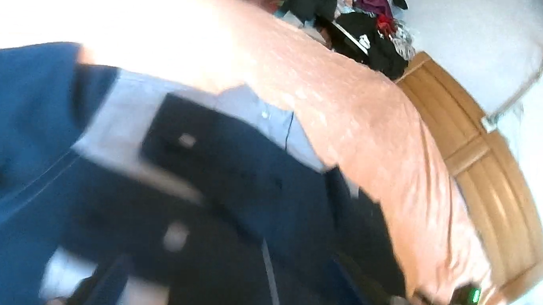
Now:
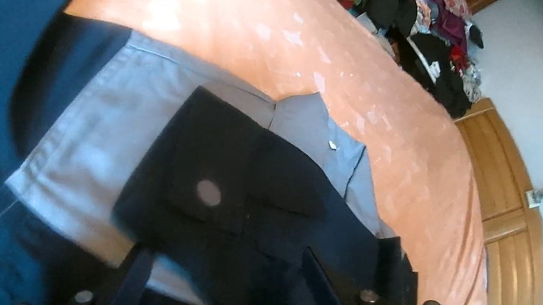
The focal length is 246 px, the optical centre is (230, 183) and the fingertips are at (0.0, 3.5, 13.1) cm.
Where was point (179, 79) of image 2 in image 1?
[154, 92]
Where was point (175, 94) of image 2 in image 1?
[153, 100]
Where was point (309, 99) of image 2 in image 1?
[239, 89]
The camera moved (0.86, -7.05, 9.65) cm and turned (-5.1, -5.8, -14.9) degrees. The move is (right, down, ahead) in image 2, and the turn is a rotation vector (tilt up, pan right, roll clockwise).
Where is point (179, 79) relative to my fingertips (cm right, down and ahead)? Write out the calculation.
In image 1: (154, 92)
Lens distortion: too large to triangulate
Estimated depth ≈ 16.0 cm
Right of the camera ≈ -3.6 cm
Down from the camera ≈ -7.4 cm
Offset = (right, down, depth) − fingertips = (-3.6, -7.4, 16.0) − (0.0, 3.5, 13.1) = (-3.6, -10.9, 2.9) cm
Between the fingers? no
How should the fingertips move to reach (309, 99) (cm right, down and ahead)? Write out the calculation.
In image 1: (239, 89)
Lens distortion: small
With the camera's turn undone = (239, 89) rotated by (5.1, 5.8, 14.9) degrees = (293, 71)
Disparity in y = 71 − 99 = -28 px
Pixels from centre = 71 − 183 = -112 px
Depth = (focal length × move down − pixels from centre × move ahead) / disparity = (246 × (-7.05) − (-112) × 9.65) / (-28) = (-1734.3 − (-1080.8)) / (-28) = -653.5 / (-28) = 23.3 cm
Right of the camera ≈ 8.1 cm
Down from the camera ≈ -8.6 cm
Offset = (right, down, depth) − fingertips = (8.1, -8.6, 23.3) − (0.0, 3.5, 13.1) = (8.1, -12.1, 10.2) cm
Between the fingers? no
